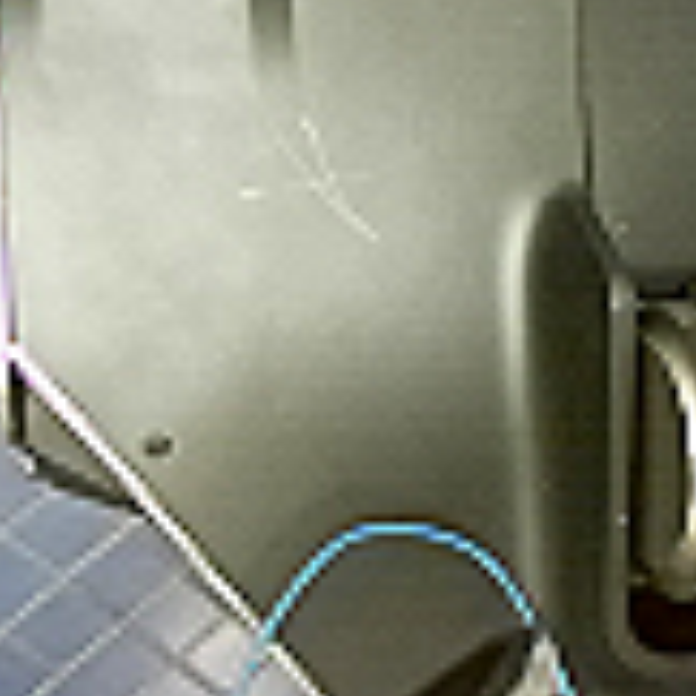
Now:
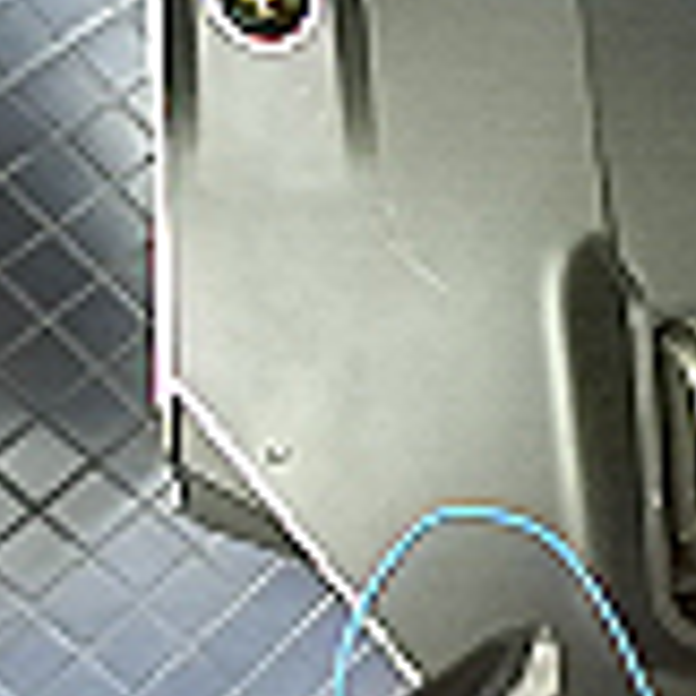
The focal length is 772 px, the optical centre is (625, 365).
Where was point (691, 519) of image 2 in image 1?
[667, 543]
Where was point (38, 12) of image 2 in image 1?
out of view
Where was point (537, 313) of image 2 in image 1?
[493, 279]
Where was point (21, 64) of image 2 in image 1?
out of view
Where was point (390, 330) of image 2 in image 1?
[307, 293]
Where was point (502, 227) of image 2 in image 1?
[456, 166]
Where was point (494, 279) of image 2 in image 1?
[442, 232]
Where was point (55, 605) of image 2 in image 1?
out of view
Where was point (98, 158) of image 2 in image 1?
out of view
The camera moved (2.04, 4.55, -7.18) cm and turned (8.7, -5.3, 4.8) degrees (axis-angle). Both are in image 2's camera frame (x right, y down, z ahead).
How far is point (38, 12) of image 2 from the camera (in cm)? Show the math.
Match in image 1: out of view, so can't triangulate
Depth ≈ 60.2 cm
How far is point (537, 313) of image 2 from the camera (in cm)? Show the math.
Match in image 1: (493, 279)
Lens distortion: small
Without the rotation = (493, 279) rotated by (-8.7, 5.3, -4.8) degrees = (564, 405)
Shift in y = 405 - 313 = 92 px
Pixels from centre = 405 - 365 = 40 px
Depth = (focal length × move down - pixels from centre × move ahead) / shift = (772 × 4.55 - 40 × (-7.18)) / 92 = (3512.6 - (-287.2)) / 92 = 3799.8 / 92 = 41.3 cm
